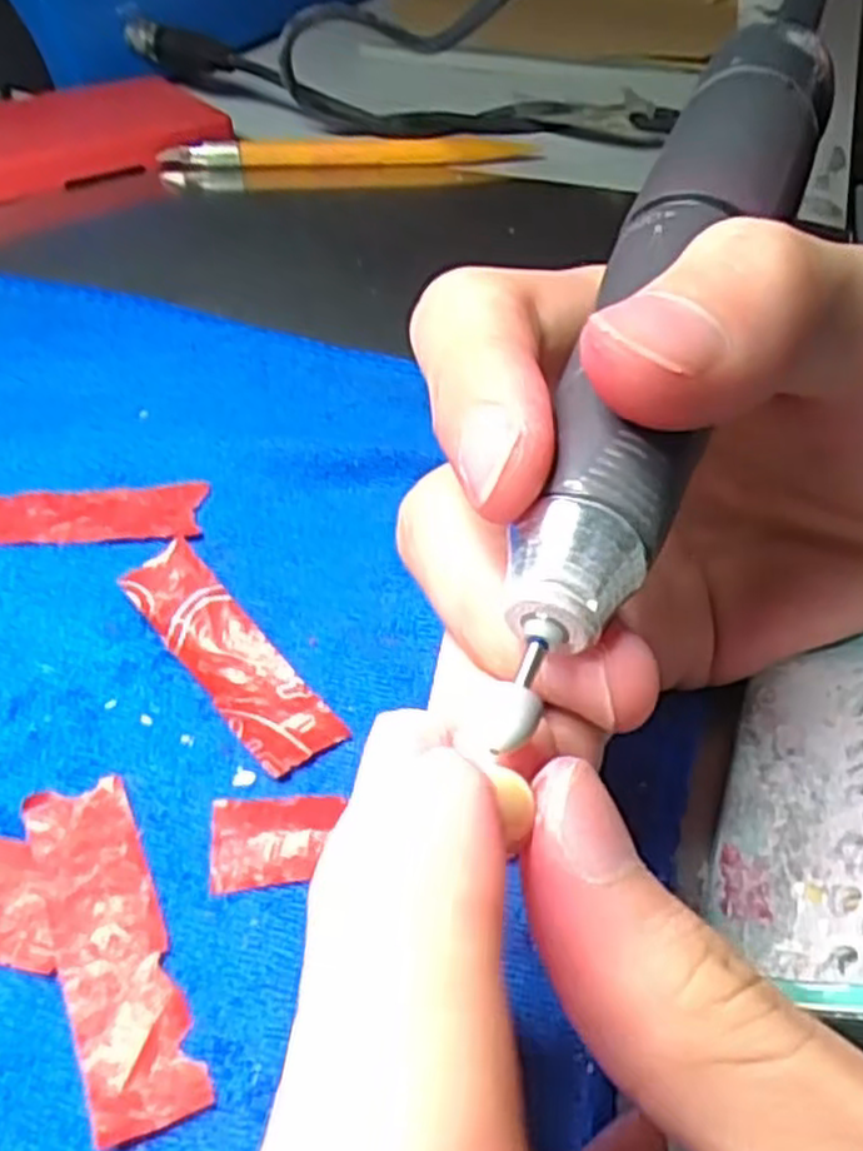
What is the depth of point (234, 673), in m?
0.18
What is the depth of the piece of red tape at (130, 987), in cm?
14.6
